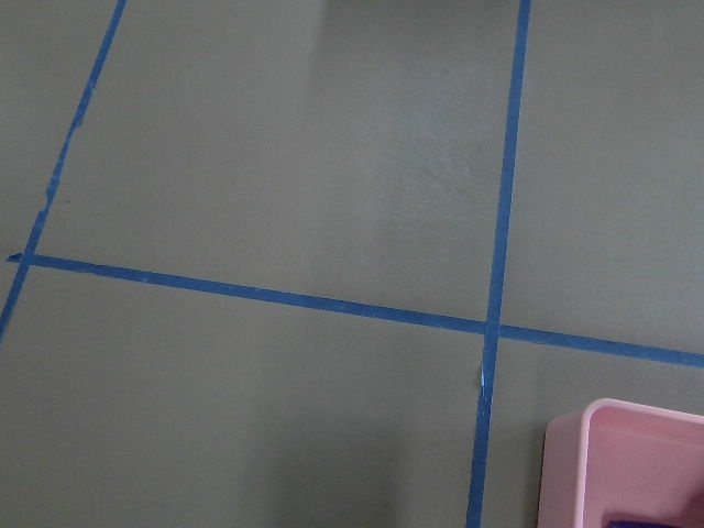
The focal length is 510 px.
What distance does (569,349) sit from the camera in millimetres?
388

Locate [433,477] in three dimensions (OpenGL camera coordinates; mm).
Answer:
(59, -157, -371)

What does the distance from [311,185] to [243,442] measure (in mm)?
218

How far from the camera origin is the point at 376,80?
0.469m

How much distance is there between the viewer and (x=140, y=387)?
405 millimetres

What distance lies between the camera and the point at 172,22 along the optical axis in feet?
1.669

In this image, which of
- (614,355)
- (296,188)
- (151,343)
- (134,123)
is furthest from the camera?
(134,123)

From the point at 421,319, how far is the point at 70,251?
310 mm

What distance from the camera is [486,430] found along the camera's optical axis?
1.235 ft

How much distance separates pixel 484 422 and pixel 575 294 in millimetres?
124

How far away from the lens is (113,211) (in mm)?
454

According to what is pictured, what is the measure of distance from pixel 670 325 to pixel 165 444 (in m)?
0.397

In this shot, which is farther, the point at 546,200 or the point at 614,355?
the point at 546,200

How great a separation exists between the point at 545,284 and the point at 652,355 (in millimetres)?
93

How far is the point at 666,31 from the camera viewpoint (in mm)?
459

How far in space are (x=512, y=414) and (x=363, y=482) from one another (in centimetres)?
12.1

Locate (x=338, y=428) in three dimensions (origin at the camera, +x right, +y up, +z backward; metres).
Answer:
(-0.011, -0.126, -0.385)

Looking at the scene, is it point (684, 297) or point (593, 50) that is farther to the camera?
point (593, 50)

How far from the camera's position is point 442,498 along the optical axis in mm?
366

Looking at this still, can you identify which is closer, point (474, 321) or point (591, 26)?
point (474, 321)

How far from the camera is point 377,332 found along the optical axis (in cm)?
40.4

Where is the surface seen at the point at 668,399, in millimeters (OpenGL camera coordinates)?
(231, -101, -373)

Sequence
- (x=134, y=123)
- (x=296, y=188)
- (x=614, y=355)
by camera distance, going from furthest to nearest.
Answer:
(x=134, y=123)
(x=296, y=188)
(x=614, y=355)
